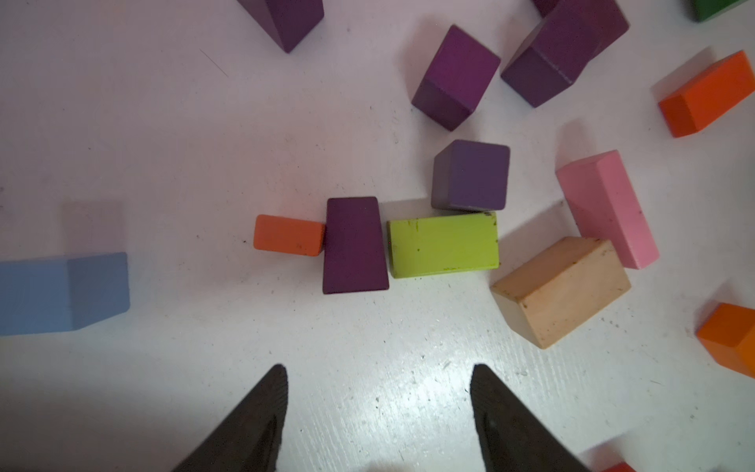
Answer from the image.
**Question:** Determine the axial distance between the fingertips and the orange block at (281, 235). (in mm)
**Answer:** That'd be 44 mm.

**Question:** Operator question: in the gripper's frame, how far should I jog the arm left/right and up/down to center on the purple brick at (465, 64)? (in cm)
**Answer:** It's 4.2 cm to the right and 9.8 cm up in the gripper's frame.

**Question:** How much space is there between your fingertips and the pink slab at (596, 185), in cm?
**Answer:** About 14.8 cm from the pink slab at (596, 185).

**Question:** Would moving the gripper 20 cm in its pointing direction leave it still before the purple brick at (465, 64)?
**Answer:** No

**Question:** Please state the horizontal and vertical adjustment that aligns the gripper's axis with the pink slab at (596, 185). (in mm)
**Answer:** In the gripper frame, pointing the fingers straight at the pink slab at (596, 185) calls for a shift of 119 mm to the right and 44 mm up.

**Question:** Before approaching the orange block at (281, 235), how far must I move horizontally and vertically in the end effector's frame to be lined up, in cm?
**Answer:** The in-plane displacement from the gripper axis to the orange block at (281, 235) amounts to 4.4 cm to the left and 3.2 cm up.

